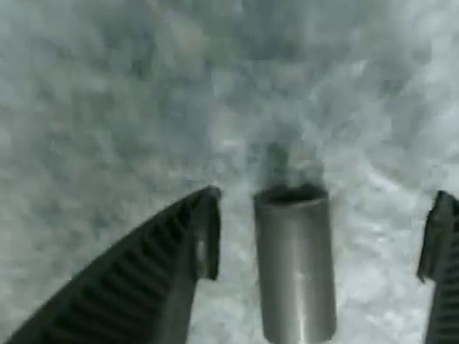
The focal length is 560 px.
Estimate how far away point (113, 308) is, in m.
0.089
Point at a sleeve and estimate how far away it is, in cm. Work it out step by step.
Location: (295, 268)
Edges: (258, 268), (333, 263)
Size in pixels = sqrt((333 - 258)^2 + (268 - 263)^2) = 75 px
Physical size ≈ 1.7 cm
Depth = focal length * physical size / size in pixels = 560 * 1.7 / 75 = 12.7 cm
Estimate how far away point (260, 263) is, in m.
0.131
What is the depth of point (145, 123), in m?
0.135
